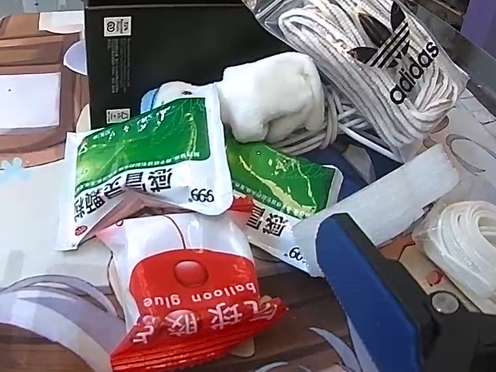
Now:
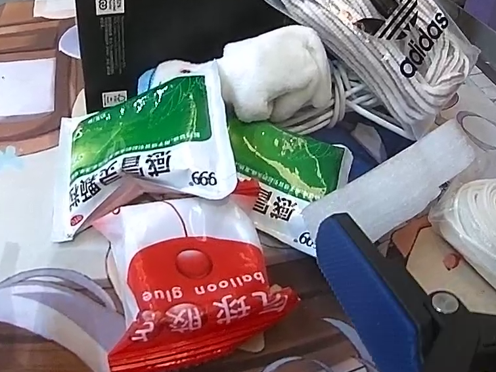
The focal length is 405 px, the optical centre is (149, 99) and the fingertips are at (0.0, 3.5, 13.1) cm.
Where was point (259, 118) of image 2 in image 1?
[254, 139]
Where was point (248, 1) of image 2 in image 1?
[247, 27]
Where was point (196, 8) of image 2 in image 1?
[199, 33]
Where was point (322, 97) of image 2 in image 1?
[315, 120]
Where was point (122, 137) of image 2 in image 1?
[126, 154]
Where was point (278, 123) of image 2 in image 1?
[272, 144]
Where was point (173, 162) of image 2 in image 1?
[174, 179]
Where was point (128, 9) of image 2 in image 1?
[134, 32]
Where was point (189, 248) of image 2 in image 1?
[187, 259]
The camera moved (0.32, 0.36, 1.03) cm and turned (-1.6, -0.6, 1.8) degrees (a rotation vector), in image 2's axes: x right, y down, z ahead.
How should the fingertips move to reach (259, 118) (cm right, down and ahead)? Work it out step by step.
In image 1: (254, 139)
Lens distortion: small
Corrected for the turn = (254, 139) rotated by (1.6, 0.6, -1.8) degrees = (259, 124)
Shift in y = 124 - 118 = 6 px, too small to triangulate
Depth by eye ~ 17.3 cm
Right of the camera = (x - centre x) * depth / focal length = (259 - 149) * 17.3 / 405 = 4.7 cm
Down from the camera = (y - centre y) * depth / focal length = (118 - 99) * 17.3 / 405 = 0.8 cm
From the fingertips = (right, down, depth) - fingertips = (4.7, 0.8, 17.3) - (0.0, 3.5, 13.1) = (4.7, -2.7, 4.2) cm
Would the fingertips close on that exact spot? no
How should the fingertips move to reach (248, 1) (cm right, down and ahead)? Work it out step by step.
In image 1: (247, 27)
Lens distortion: too large to triangulate
Depth by eye ~ 18.7 cm
Right of the camera ~ 4.8 cm
Down from the camera ~ -4.7 cm
From the fingertips = (right, down, depth) - fingertips = (4.8, -4.7, 18.7) - (0.0, 3.5, 13.1) = (4.8, -8.2, 5.6) cm
Would the fingertips close on that exact spot? no
